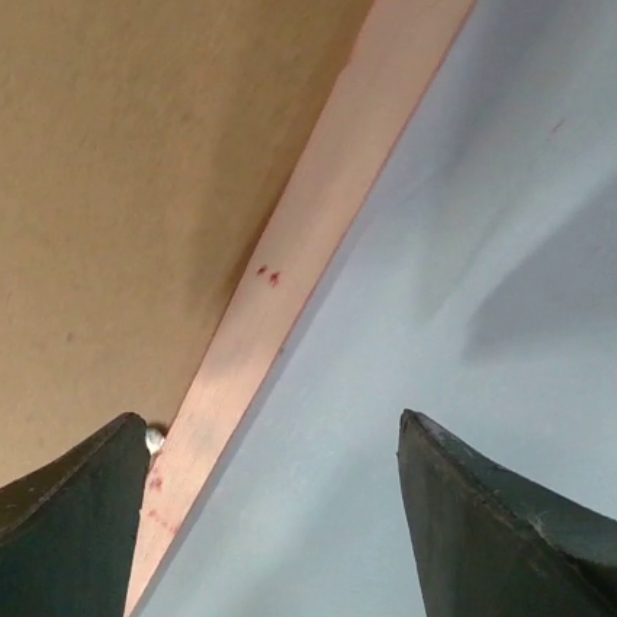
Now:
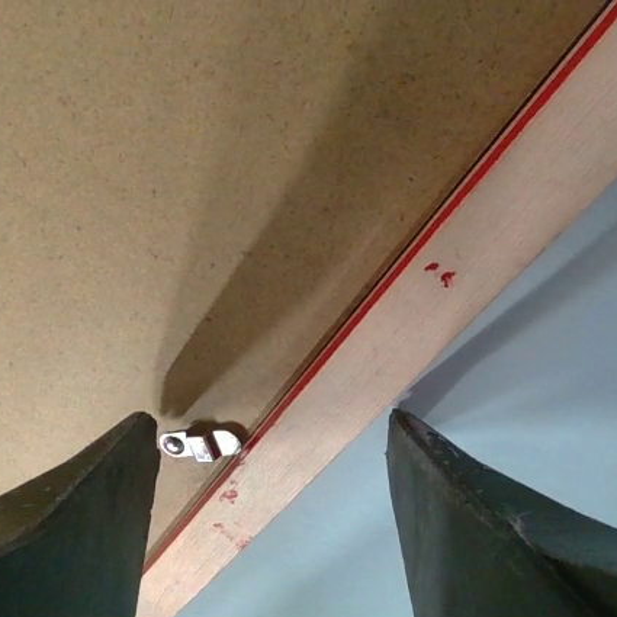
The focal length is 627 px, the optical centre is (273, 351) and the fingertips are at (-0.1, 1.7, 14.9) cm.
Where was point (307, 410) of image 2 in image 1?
[200, 400]
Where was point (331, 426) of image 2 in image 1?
[220, 411]
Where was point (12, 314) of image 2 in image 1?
out of view
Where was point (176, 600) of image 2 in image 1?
[132, 591]
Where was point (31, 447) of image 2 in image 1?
[4, 463]
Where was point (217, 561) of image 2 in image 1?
[157, 548]
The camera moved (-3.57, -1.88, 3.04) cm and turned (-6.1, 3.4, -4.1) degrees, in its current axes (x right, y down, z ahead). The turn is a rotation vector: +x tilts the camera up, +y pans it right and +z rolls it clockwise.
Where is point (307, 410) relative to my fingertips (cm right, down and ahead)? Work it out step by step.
In image 1: (200, 400)
Lens distortion: small
Corrected for the turn = (200, 400) rotated by (6.1, -3.4, 4.1) degrees = (161, 327)
Disparity in x = 161 − 307 = -146 px
Pixels from centre = 161 − 273 = -112 px
Depth = (focal length × move right − pixels from centre × move ahead) ÷ disparity = (627 × (-3.57) − (-112) × 3.04) ÷ (-146) = (-2238.39 − (-340.48)) ÷ (-146) = -1897.91 ÷ (-146) = 13.0 cm
Right of the camera = (x − centre x) × depth ÷ focal length = (307 − 273) × 13.0 ÷ 627 = 0.7 cm
Down from the camera = (y − centre y) × depth ÷ focal length = (410 − 351) × 13.0 ÷ 627 = 1.2 cm
Offset = (right, down, depth) − fingertips = (0.7, 1.2, 13.0) − (-0.1, 1.7, 14.9) = (0.8, -0.5, -1.9) cm
Is that point where the fingertips would close? no
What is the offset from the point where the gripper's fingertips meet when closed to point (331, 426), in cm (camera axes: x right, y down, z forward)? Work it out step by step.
In image 1: (220, 411)
Lens distortion: small
Corrected for the turn = (220, 411) rotated by (6.1, -3.4, 4.1) degrees = (181, 339)
Disparity in x = 181 − 331 = -150 px
Pixels from centre = 181 − 273 = -92 px
Depth = (focal length × move right − pixels from centre × move ahead) ÷ disparity = (627 × (-3.57) − (-92) × 3.04) ÷ (-150) = (-2238.39 − (-279.68)) ÷ (-150) = -1958.71 ÷ (-150) = 13.1 cm
Right of the camera = (x − centre x) × depth ÷ focal length = (331 − 273) × 13.1 ÷ 627 = 1.2 cm
Down from the camera = (y − centre y) × depth ÷ focal length = (426 − 351) × 13.1 ÷ 627 = 1.6 cm
Offset = (right, down, depth) − fingertips = (1.2, 1.6, 13.1) − (-0.1, 1.7, 14.9) = (1.3, -0.1, -1.8) cm
Is that point where the fingertips would close? maybe
